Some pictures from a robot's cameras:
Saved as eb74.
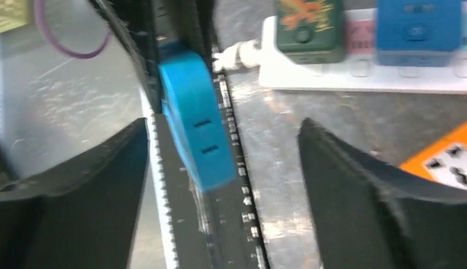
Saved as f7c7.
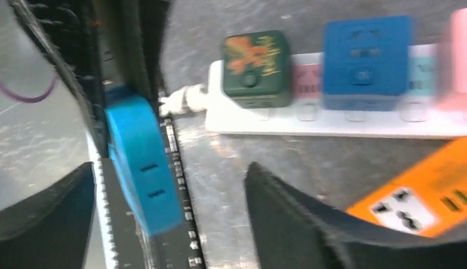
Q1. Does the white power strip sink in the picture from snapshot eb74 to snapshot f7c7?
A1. yes

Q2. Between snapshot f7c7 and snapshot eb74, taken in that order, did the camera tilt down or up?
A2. down

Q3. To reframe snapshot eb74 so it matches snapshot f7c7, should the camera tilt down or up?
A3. up

